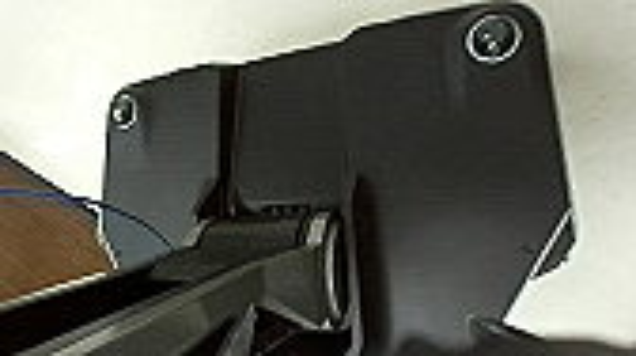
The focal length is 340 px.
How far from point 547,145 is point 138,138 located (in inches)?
22.40

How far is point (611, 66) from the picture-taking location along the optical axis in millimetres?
547

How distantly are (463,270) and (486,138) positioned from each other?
0.152m

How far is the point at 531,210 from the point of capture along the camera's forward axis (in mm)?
368

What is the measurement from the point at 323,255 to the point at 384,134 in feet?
0.555

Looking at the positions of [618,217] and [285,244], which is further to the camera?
[618,217]

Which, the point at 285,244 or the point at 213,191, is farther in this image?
the point at 213,191

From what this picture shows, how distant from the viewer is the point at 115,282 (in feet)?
0.856

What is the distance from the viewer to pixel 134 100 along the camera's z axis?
0.552 meters

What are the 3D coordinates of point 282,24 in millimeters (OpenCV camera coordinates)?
(-81, -350, 783)

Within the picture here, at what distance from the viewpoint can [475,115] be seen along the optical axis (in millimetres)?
394

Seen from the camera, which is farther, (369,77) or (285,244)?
(369,77)

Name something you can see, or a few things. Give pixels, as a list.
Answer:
- pale floor [92,47]

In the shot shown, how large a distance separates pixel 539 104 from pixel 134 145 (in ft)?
1.871

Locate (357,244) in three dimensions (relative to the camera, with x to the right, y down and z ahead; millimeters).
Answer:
(48, 79, 406)

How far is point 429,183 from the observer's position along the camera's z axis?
0.400 metres

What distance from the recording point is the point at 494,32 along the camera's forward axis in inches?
15.24

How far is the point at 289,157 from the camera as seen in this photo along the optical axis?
0.492 metres
